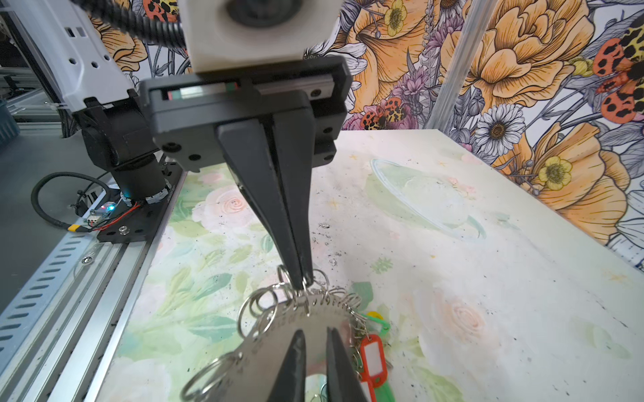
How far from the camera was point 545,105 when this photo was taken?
1.585 feet

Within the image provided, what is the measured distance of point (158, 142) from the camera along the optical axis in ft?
0.325

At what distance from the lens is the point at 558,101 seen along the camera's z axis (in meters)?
0.459

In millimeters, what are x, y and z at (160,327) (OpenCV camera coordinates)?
(-166, 115, 242)

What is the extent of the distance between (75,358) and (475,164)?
0.764 m

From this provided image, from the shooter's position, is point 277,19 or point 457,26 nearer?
point 277,19

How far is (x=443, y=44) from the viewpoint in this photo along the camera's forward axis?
63.0 cm

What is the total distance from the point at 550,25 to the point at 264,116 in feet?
2.287

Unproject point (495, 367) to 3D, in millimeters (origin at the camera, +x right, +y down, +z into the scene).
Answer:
(188, 151, 234)

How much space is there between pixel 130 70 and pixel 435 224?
28.94 inches

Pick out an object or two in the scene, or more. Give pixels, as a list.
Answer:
- keyring [261, 348]

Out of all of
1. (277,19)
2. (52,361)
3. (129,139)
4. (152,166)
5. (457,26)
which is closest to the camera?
(277,19)

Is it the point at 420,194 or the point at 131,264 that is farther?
the point at 420,194

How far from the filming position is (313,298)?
11.3cm

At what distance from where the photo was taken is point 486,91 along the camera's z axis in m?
0.606

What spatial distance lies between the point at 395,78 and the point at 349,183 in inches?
15.90

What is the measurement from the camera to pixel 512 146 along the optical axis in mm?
552

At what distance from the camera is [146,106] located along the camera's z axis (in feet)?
0.324
